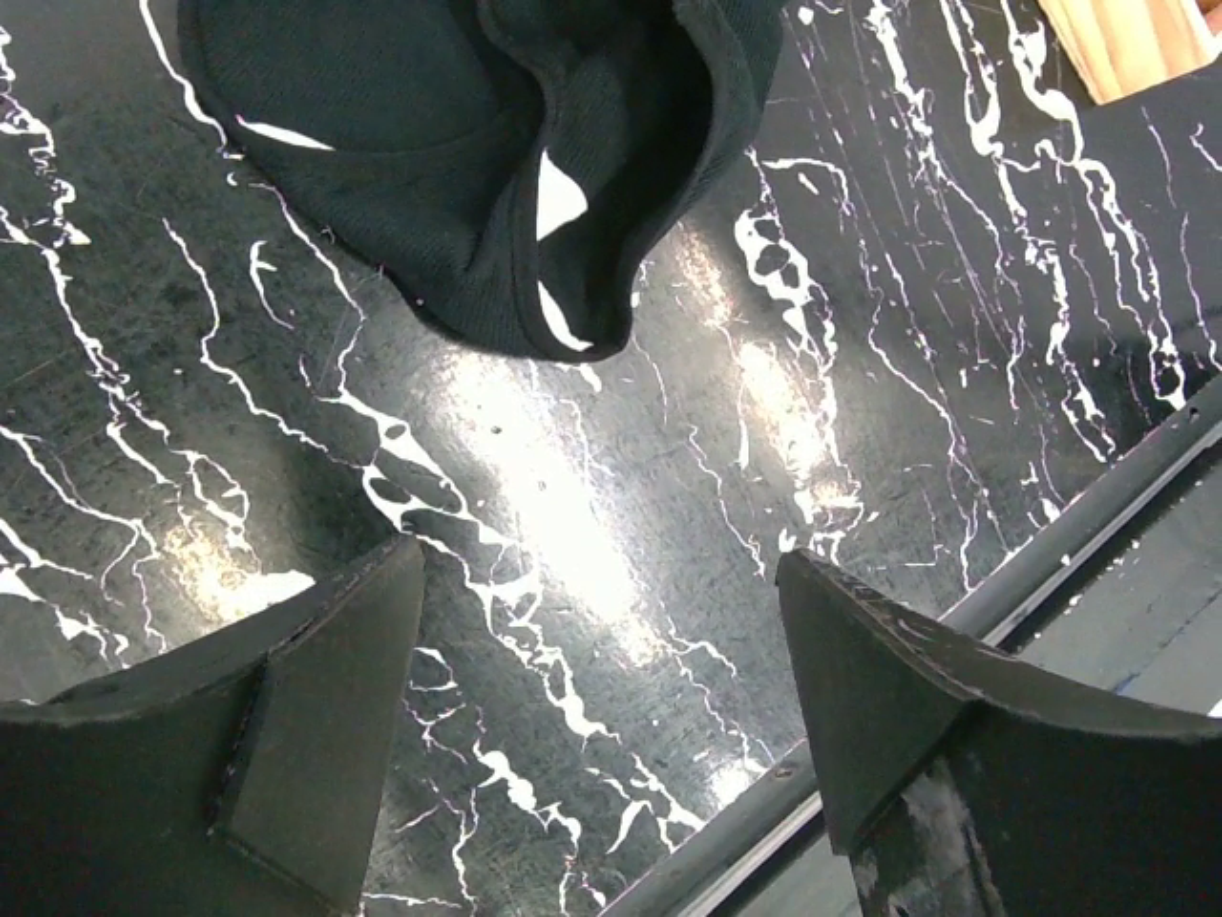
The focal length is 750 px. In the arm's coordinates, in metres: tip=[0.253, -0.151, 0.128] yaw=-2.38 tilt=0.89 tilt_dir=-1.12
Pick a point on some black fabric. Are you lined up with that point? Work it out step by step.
Black fabric: at (440, 100)
Going straight down, the gripper lands at: (483, 508)
Offset right in the picture ~ -0.018 m
Offset up in the picture ~ 0.135 m
Picture right, in the arm's axes = (cos(yaw), sin(yaw)) = (cos(-2.38), sin(-2.38)) = (-0.724, -0.690)
Picture up, in the arm's axes = (-sin(yaw), cos(yaw)) = (0.690, -0.724)
Move = offset right * picture right + offset up * picture up = -0.018 * (-0.724, -0.690) + 0.135 * (0.690, -0.724) = (0.106, -0.085) m
Goal = tip + move = (0.253, -0.151) + (0.106, -0.085) = (0.359, -0.236) m
Length of the move = sqrt(0.106**2 + (-0.085)**2) = 0.136 m
Lined up (within 0.02 m)? 0.136 >= 0.02, so no
